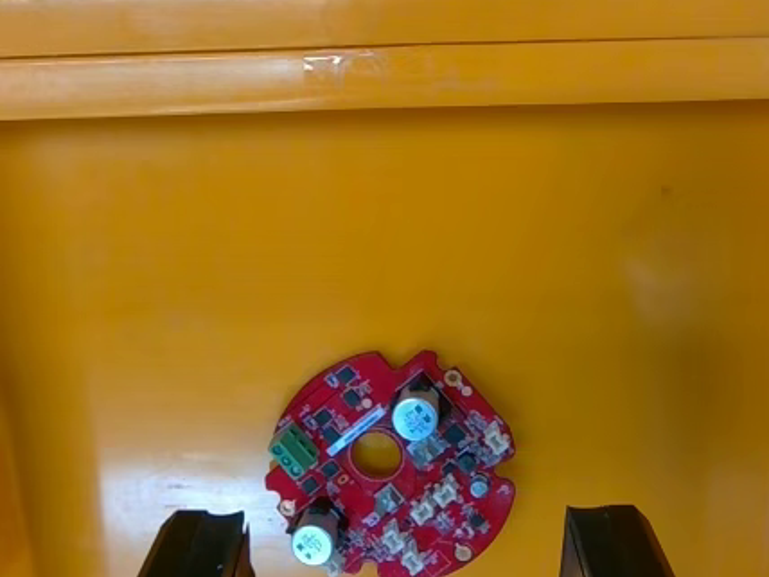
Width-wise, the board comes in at 9.1cm.
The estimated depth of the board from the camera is 26.5cm.
